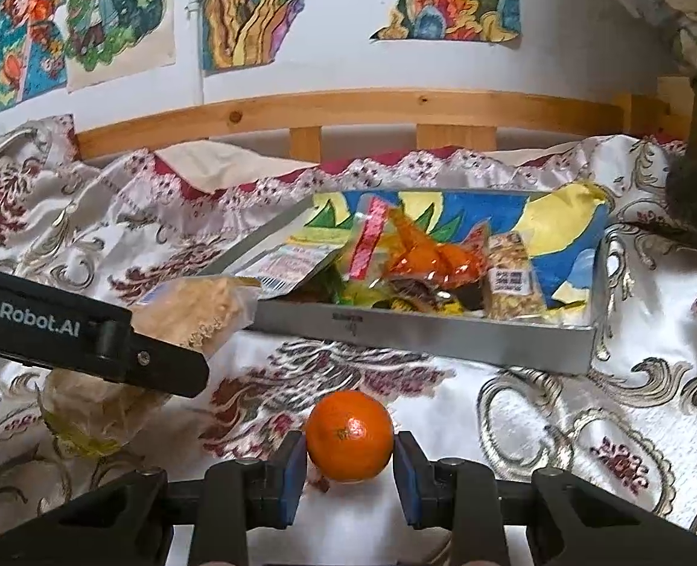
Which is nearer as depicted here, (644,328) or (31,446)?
(31,446)

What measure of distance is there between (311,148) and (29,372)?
1.609ft

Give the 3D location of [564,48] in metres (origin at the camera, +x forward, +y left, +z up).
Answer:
(0.594, -0.339, 0.386)

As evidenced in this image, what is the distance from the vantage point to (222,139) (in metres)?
0.667

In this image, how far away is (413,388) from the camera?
23.5cm

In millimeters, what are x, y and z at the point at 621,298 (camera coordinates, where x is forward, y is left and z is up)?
(296, -205, -7)

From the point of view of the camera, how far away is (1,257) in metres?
0.473

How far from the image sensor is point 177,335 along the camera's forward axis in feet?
0.582

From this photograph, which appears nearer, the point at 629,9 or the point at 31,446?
the point at 31,446

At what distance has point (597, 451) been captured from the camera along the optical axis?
20.9 cm

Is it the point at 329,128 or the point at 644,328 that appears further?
the point at 329,128

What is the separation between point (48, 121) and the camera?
24.02 inches

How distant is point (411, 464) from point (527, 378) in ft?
0.577

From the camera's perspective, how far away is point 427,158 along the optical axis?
0.554m

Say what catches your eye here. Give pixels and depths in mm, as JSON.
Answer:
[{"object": "shiny cloth", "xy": [556, 431], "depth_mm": 189}]

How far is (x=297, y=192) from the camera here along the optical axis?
0.583 metres

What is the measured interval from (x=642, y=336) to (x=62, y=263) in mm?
574

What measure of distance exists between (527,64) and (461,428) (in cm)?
63.0
